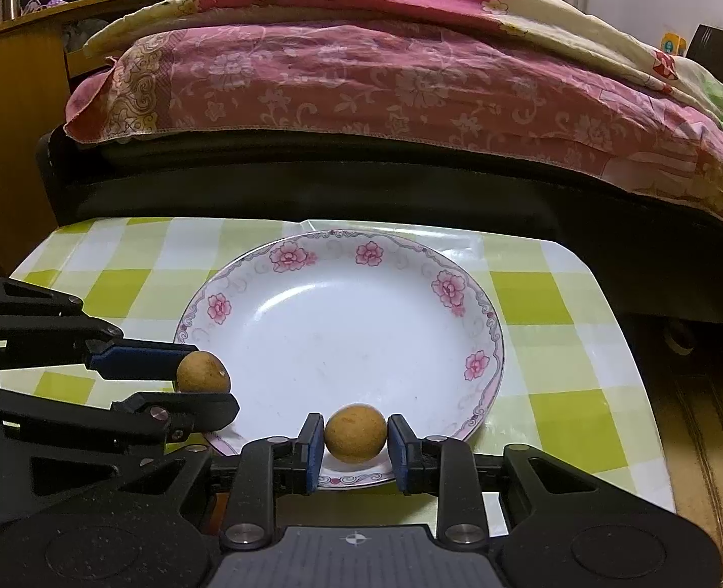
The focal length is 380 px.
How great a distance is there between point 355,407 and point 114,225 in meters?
0.325

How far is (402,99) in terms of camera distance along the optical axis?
273mm

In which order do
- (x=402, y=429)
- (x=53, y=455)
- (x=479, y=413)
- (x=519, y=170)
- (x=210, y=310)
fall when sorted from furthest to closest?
(x=519, y=170)
(x=210, y=310)
(x=479, y=413)
(x=402, y=429)
(x=53, y=455)

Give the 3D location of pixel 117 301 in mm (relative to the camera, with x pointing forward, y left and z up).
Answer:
(248, 190, -2)

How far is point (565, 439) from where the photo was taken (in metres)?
0.174

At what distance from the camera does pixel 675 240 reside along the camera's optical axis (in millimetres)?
304

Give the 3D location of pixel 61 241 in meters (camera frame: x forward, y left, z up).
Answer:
(0.302, 0.317, 0.065)

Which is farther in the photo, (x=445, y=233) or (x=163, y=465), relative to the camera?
(x=445, y=233)

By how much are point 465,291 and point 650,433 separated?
153 mm

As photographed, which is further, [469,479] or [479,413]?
[479,413]

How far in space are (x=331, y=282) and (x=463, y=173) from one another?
0.147 metres

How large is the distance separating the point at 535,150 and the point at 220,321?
28.2cm

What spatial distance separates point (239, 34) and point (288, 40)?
0.047m

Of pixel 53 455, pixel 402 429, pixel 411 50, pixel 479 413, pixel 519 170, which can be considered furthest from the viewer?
pixel 519 170

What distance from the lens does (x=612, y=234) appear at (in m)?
0.312

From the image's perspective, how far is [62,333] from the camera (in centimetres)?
11.1

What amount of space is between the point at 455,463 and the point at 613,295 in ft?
1.248

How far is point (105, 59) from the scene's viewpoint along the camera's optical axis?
278 millimetres

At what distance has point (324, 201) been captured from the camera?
0.318 meters

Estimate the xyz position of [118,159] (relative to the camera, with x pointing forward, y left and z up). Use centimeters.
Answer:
(31.1, 24.9, 14.5)

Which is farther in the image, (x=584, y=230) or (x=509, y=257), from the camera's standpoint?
(x=584, y=230)

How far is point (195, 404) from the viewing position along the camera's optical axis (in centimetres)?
12.9

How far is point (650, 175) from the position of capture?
0.271 m
